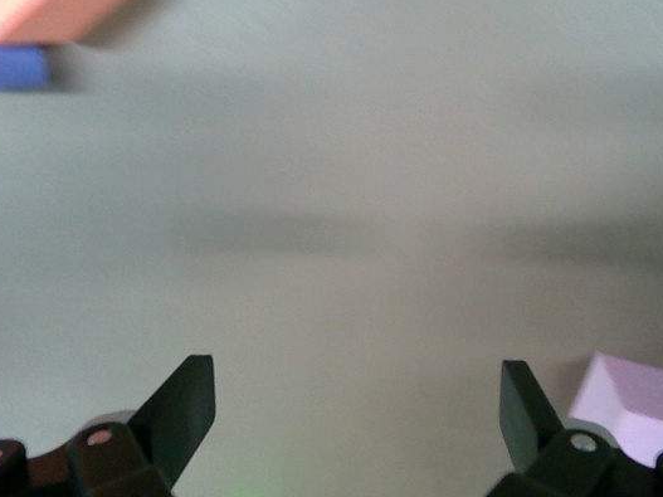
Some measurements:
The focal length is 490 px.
<question>Give the fingertip-relative position of the block near (643, 403), gripper frame. Answer in meters.</question>
<answer>0.171 m right, 0.078 m down and 0.136 m forward</answer>
